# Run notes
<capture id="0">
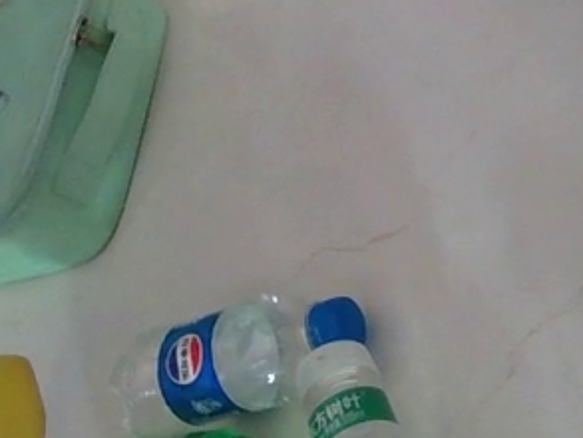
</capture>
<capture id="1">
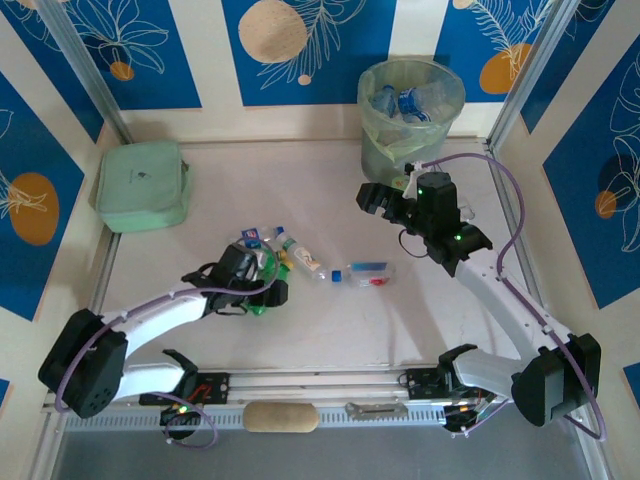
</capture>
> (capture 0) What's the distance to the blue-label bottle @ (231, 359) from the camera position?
16.8 in.
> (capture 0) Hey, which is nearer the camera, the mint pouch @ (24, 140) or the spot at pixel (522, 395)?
The spot at pixel (522, 395).
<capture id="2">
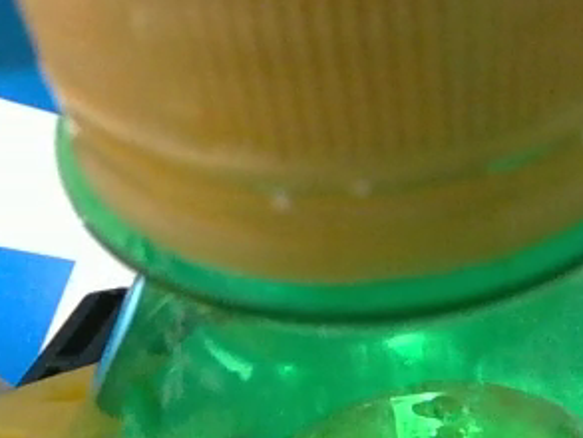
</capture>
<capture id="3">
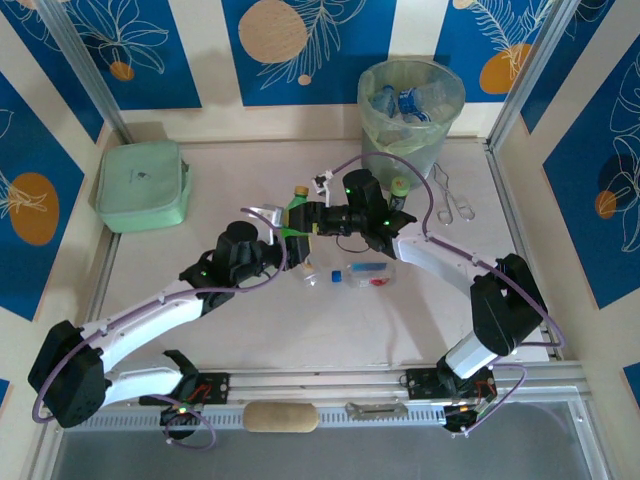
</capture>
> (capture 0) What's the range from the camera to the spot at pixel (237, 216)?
21.8 in.
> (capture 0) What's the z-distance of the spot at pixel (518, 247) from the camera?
15.1 in.
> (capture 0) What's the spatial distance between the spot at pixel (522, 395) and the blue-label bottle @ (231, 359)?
6.0 in.
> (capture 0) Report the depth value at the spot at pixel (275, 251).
20.1 in.
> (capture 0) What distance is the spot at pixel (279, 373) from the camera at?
16.5 in.
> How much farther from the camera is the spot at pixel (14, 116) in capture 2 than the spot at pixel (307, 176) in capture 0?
4.5 in.
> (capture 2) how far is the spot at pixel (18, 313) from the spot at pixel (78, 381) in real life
25.7 in.
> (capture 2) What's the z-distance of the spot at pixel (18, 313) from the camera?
27.9 in.
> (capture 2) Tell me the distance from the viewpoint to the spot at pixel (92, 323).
6.5 in.
